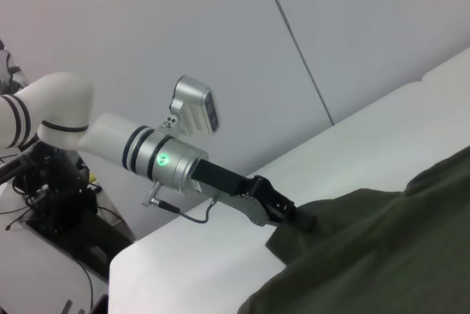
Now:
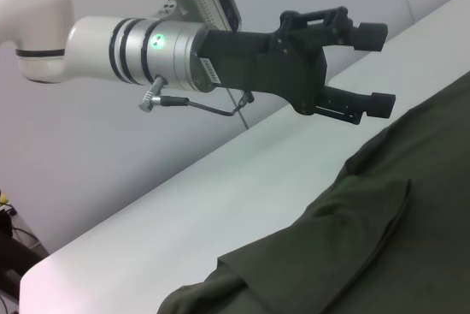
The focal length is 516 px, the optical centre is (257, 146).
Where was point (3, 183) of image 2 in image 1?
[97, 170]
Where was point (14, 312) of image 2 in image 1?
[104, 295]
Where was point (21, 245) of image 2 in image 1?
[105, 223]
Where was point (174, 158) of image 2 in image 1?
[257, 152]
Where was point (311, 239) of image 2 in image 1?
[406, 250]
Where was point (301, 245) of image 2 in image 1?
[395, 257]
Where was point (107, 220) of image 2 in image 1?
[191, 210]
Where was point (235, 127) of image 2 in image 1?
[319, 123]
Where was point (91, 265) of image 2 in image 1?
[177, 255]
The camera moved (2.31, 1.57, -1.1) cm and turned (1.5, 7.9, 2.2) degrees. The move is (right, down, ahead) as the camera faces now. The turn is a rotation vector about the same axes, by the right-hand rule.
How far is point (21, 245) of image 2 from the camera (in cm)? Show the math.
Same point in image 1: (105, 223)
Lens distortion: small
Without the rotation = (105, 223) rotated by (-1.5, -7.9, -2.2) degrees = (27, 249)
Parallax in x = 27 - 21 = 6 px, too small to triangulate
Depth ~ 177.6 cm
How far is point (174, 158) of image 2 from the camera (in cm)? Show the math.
Same point in image 1: (257, 152)
Lens distortion: small
Without the rotation = (257, 152) rotated by (-1.5, -7.9, -2.2) degrees = (186, 167)
Parallax in x = 186 - 174 = 12 px
Pixels from centre = 186 - 257 = -71 px
Depth = (focal length * move right - pixels from centre * move ahead) / parallax = (516 * 2.31 - (-71) * (-1.1)) / 12 = (1191.96 - 78.1) / 12 = 1113.86 / 12 = 92.8 cm
